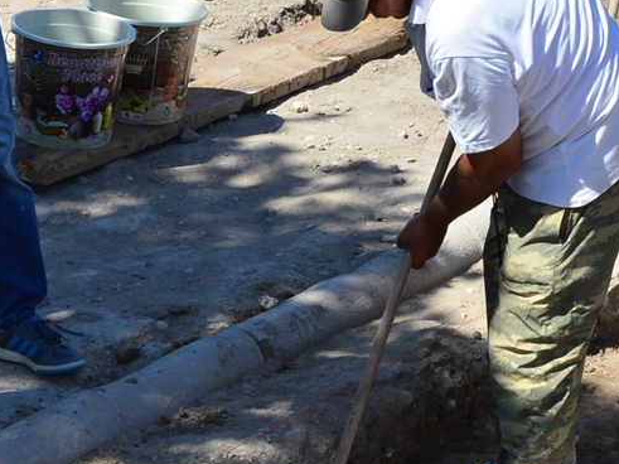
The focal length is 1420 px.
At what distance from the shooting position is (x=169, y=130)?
20.7 ft

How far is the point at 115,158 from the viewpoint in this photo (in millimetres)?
6153

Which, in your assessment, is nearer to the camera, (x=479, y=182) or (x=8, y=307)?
(x=479, y=182)

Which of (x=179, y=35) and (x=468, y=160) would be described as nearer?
(x=468, y=160)

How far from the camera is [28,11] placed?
5.93m

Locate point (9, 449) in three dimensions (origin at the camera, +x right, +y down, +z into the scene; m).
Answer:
(-0.76, 0.55, 3.73)

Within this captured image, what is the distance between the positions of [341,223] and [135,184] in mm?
933

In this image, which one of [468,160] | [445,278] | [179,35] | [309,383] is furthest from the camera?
[179,35]

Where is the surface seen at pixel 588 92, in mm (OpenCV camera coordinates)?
(657, -328, 3304)

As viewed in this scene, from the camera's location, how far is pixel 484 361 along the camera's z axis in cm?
460

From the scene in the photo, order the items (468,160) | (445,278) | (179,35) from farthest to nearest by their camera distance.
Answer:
(179,35)
(445,278)
(468,160)

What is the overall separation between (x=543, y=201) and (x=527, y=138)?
16 cm

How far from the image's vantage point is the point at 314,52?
7155 mm

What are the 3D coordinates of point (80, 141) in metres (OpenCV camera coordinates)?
(-0.95, -0.38, 5.94)

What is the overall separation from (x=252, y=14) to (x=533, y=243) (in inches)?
175

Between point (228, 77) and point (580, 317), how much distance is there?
144 inches

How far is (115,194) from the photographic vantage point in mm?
5959

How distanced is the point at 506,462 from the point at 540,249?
59 cm

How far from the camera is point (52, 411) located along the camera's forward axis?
392 cm

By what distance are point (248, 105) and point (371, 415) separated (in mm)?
2839

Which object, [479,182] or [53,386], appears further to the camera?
[53,386]

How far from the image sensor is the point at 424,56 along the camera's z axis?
3.19m

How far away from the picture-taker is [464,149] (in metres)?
3.23
